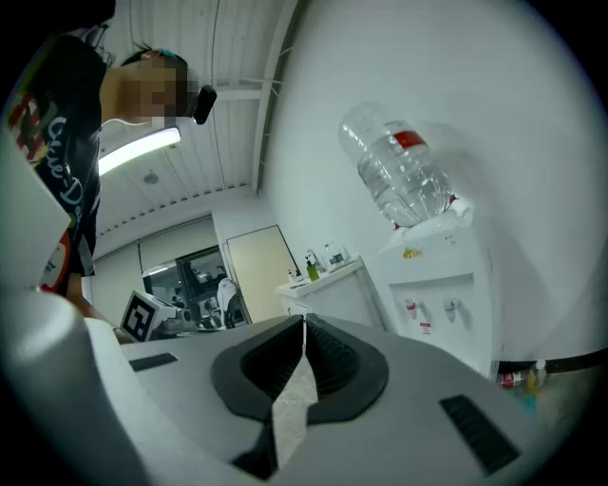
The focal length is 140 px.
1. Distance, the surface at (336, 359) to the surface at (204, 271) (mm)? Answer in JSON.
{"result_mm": 2998}
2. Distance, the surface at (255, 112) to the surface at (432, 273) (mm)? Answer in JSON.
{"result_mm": 2072}
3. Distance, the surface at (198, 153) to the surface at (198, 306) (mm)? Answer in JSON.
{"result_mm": 2536}
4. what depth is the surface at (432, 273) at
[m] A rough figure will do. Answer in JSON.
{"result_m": 0.27}
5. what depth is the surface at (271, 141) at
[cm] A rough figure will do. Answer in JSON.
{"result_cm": 155}
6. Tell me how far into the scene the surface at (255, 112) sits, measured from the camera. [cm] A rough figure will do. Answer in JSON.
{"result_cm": 128}
